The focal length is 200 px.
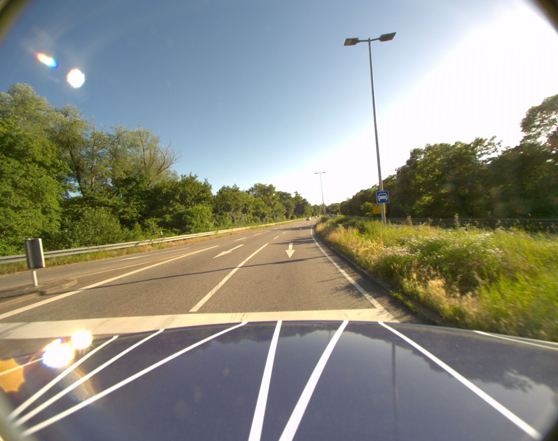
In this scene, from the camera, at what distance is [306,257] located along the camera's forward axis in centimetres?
864

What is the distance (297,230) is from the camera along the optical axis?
26.1m

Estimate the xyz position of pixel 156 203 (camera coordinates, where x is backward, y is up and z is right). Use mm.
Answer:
(-29071, 2810, -18396)

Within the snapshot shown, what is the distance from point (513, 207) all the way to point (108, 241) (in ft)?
110

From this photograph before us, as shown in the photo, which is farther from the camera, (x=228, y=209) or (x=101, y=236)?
(x=228, y=209)

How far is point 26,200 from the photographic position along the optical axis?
14373mm

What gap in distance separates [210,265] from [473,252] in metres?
7.77

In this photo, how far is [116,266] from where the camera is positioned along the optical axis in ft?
29.2

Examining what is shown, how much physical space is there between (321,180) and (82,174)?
35.7 metres

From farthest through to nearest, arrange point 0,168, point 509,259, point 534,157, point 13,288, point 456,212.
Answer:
1. point 534,157
2. point 456,212
3. point 0,168
4. point 13,288
5. point 509,259

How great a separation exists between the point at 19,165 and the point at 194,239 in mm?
11551

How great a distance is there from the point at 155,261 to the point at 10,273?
5744 mm

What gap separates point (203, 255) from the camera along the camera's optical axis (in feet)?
33.7

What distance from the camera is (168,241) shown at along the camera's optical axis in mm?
15525

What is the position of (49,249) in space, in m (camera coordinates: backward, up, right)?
(-15.32, -2.10, -18.00)

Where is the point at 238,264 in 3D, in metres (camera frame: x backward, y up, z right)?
(-7.57, -1.61, -1.60)

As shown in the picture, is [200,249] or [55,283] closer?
[55,283]

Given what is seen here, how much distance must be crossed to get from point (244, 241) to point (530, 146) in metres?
51.3

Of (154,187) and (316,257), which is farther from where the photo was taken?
(154,187)

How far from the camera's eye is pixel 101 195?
23665 millimetres

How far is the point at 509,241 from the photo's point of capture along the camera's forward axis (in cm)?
502

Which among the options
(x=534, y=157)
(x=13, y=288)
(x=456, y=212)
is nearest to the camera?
(x=13, y=288)

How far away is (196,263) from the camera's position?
8.06m
